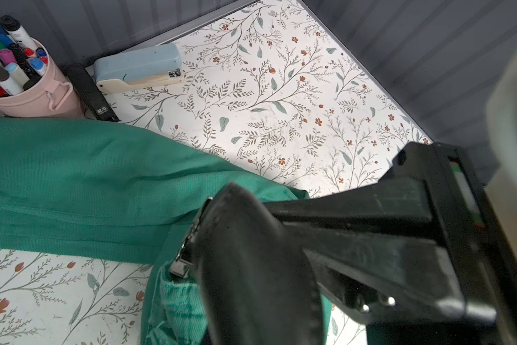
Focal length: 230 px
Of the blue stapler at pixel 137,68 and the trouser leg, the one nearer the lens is the trouser leg.
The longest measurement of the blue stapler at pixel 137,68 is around 14 cm.
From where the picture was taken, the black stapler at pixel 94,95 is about 37 cm away.
